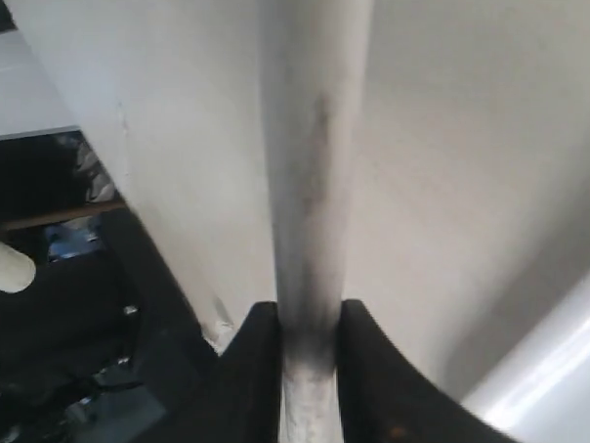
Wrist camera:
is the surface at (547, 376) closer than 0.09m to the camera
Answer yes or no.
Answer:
no
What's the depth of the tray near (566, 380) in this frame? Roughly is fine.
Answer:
about 0.14m
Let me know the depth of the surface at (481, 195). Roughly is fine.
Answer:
about 0.15m
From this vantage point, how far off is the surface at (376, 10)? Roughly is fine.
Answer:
about 0.17m
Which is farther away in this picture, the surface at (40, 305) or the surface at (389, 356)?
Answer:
the surface at (40, 305)
